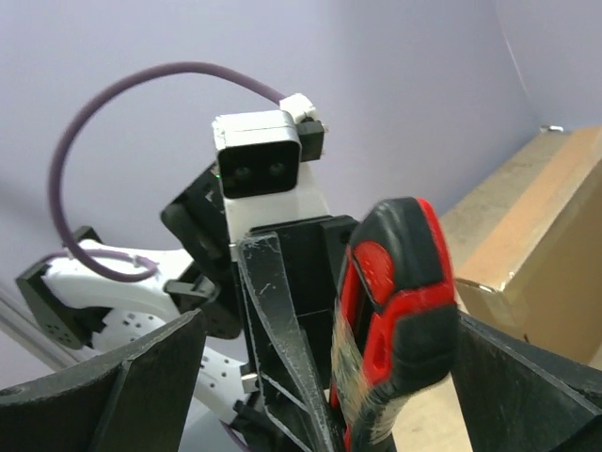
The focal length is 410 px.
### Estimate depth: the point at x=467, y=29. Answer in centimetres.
The camera is 79.3 centimetres from the point at x=467, y=29.

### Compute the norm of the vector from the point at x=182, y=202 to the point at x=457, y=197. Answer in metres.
My estimate is 0.724 metres.

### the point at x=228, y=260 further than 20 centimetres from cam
yes

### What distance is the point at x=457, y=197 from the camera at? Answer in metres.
Looks like 0.871 metres.

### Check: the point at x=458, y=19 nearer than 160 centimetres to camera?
yes

